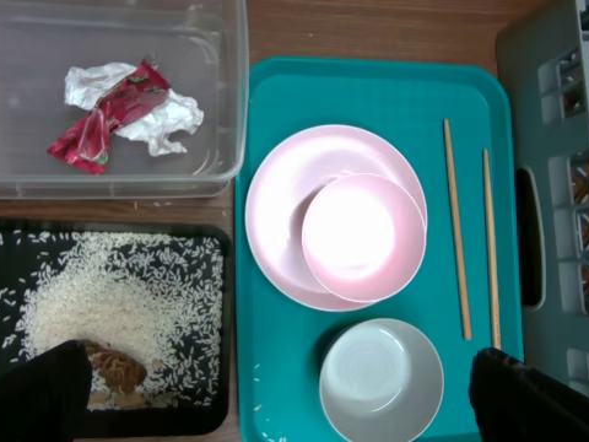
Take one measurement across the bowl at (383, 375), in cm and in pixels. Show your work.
Actual span ≈ 11.6 cm
Edges: (320, 380), (443, 380)
Span in pixels = 443 - 320 = 123 px
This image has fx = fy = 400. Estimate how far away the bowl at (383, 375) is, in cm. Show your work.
Depth = focal length * actual span / span in pixels = 400 * 11.6 / 123 = 37.7 cm
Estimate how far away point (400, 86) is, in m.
0.439
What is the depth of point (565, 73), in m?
0.385
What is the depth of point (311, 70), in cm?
42.0
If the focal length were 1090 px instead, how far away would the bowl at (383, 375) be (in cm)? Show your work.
Depth = focal length * actual span / span in pixels = 1090 * 11.6 / 123 = 102.8 cm
